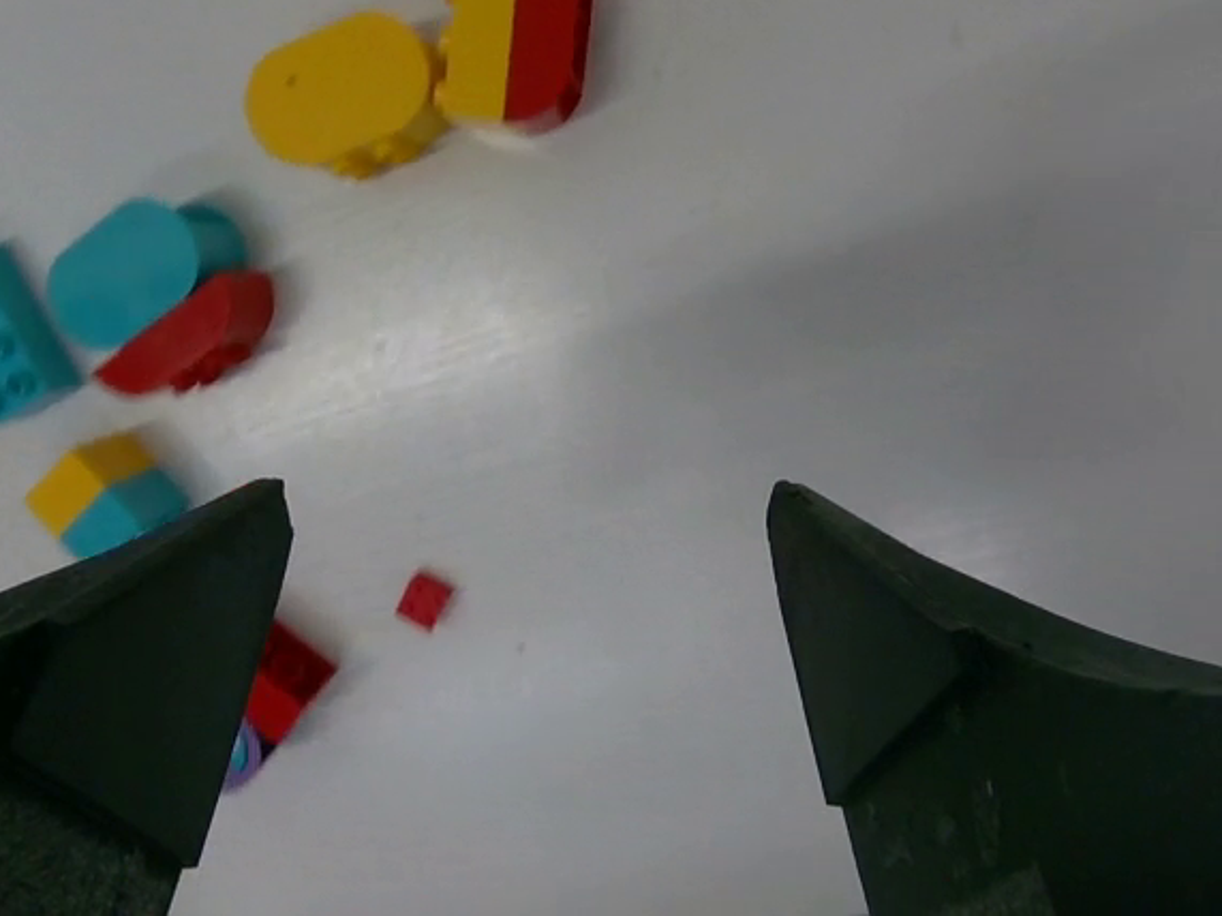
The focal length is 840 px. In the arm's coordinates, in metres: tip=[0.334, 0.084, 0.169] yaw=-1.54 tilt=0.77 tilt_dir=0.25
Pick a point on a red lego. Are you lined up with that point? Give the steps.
Red lego: pixel (294, 670)
Spot straight below the gripper: (634, 398)
Error right in the picture ≈ -0.124 m
Error up in the picture ≈ -0.104 m
Picture right, in the arm's axes = (cos(yaw), sin(yaw)) = (cos(-1.54), sin(-1.54)) = (0.031, -1.000)
Picture up, in the arm's axes = (-sin(yaw), cos(yaw)) = (1.000, 0.031)
Move = error right × picture right + error up × picture up = -0.124 × (0.031, -1.000) + (-0.104) × (1.000, 0.031) = (-0.108, 0.121) m
New position = tip + move = (0.334, 0.084) + (-0.108, 0.121) = (0.226, 0.205) m
Distance to move = √((-0.108)² + 0.121²) = 0.162 m
Lined up (within 0.02 m)? 0.162 ≥ 0.02, so no
